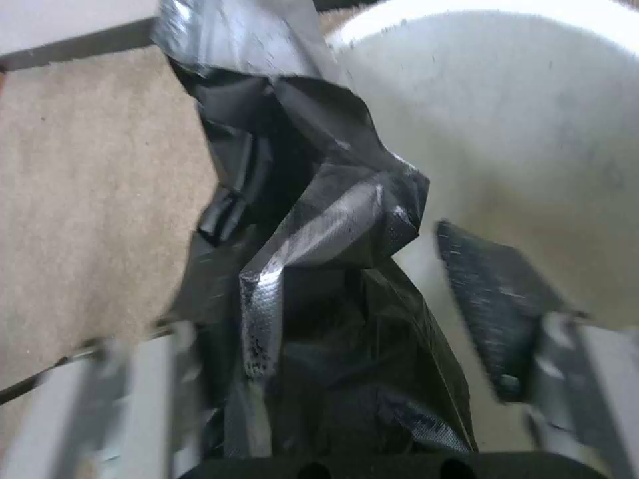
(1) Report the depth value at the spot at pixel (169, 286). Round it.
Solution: Approximately 24 inches.
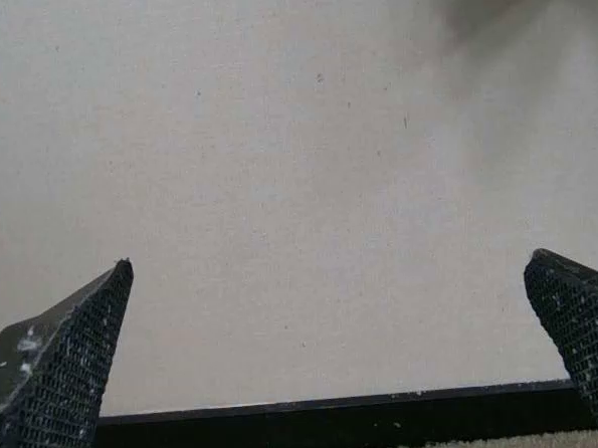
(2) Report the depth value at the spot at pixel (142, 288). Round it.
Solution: Approximately 20 inches.
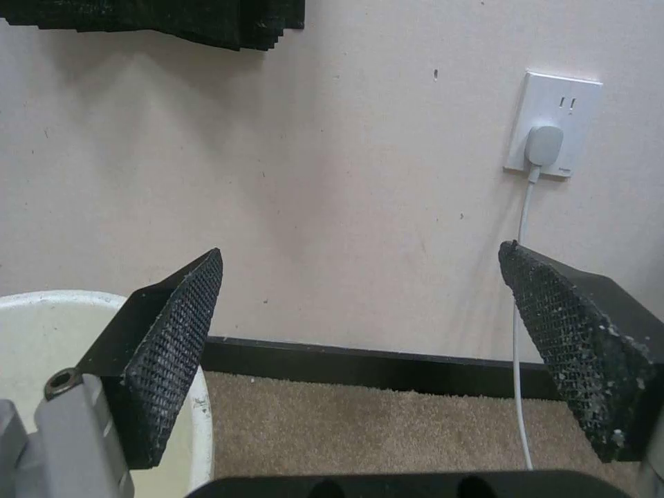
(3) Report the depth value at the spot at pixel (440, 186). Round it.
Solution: Approximately 17 inches.
